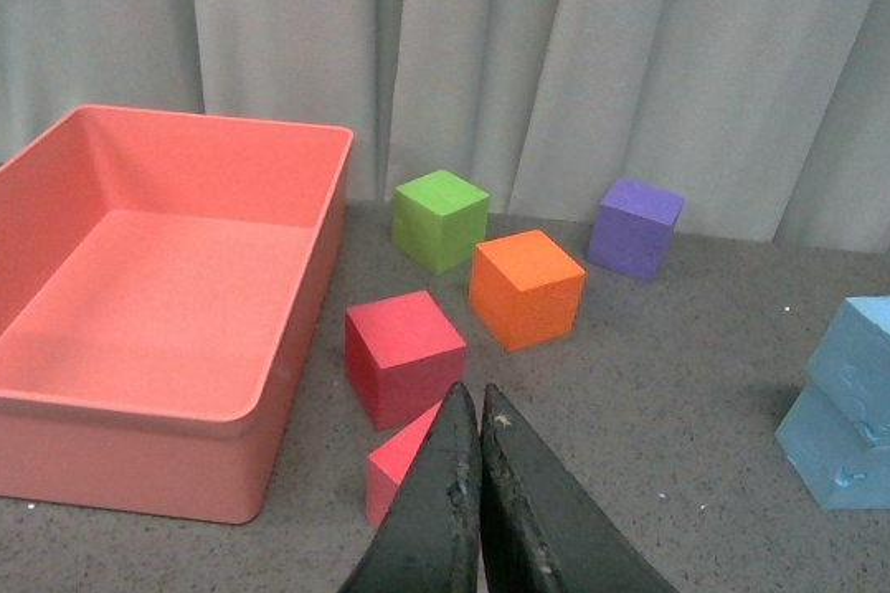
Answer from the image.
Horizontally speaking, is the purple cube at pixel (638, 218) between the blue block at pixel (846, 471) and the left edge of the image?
yes
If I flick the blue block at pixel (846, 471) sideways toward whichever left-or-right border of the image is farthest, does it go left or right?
left
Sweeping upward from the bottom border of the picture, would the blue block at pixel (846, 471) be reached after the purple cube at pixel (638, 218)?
no
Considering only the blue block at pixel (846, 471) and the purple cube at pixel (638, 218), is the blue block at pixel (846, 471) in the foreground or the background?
the foreground
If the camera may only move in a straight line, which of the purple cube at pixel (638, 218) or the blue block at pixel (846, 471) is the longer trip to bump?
the purple cube
